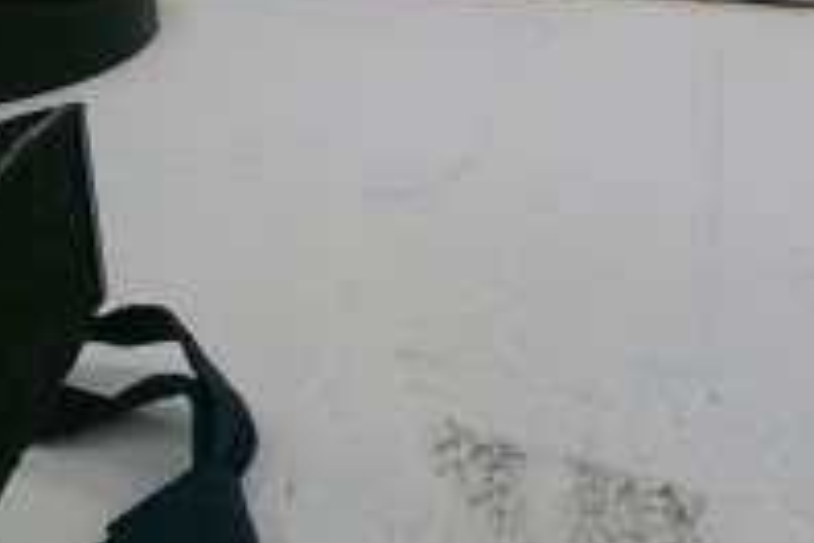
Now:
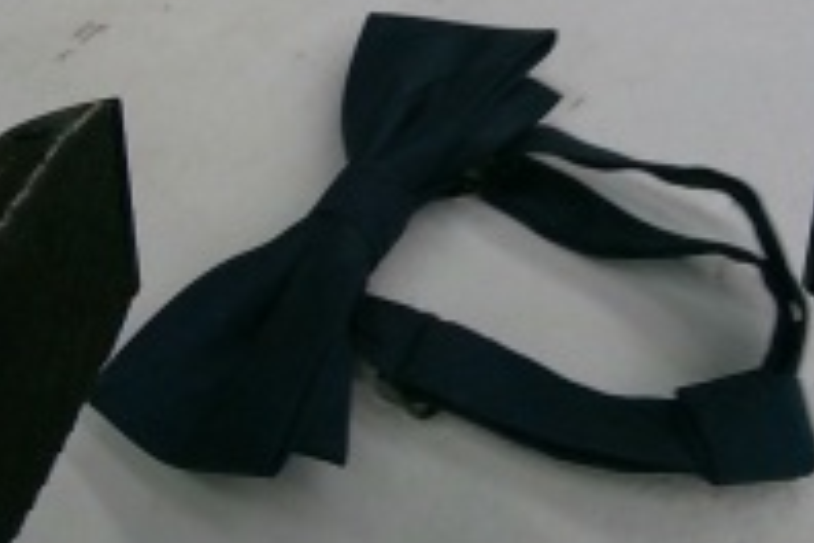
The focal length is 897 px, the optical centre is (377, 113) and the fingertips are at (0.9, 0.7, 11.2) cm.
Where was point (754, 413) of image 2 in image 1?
[171, 512]
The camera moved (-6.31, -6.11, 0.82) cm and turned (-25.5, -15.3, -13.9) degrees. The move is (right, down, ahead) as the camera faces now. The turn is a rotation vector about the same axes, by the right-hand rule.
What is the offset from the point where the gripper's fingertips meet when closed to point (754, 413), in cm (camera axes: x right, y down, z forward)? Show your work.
In image 1: (171, 512)
Lens distortion: small
Corrected for the turn = (171, 512) rotated by (25.5, 15.3, 13.9) degrees = (388, 60)
Shift in x = 388 − 754 = -366 px
Pixels from centre = 388 − 377 = 11 px
Depth = (focal length × move right − pixels from centre × move ahead) ÷ shift = (897 × (-6.31) − 11 × 0.82) ÷ (-366) = (-5660.07 − 9.02) ÷ (-366) = -5669.09 ÷ (-366) = 15.5 cm
Right of the camera = (x − centre x) × depth ÷ focal length = (754 − 377) × 15.5 ÷ 897 = 6.5 cm
Down from the camera = (y − centre y) × depth ÷ focal length = (413 − 113) × 15.5 ÷ 897 = 5.2 cm
From the fingertips = (right, down, depth) − fingertips = (6.5, 5.2, 15.5) − (0.9, 0.7, 11.2) = (5.6, 4.5, 4.3) cm
Between the fingers? no
